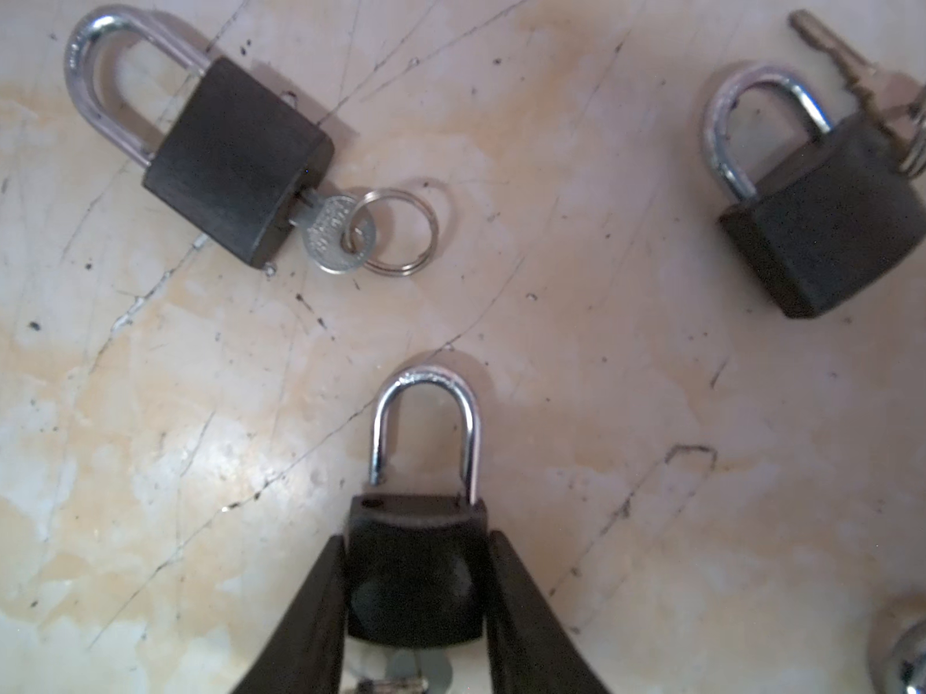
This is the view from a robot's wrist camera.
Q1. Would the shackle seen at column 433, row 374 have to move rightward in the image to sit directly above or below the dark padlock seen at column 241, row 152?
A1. no

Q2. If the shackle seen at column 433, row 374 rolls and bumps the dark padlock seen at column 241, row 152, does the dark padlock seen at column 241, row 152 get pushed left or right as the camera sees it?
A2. left

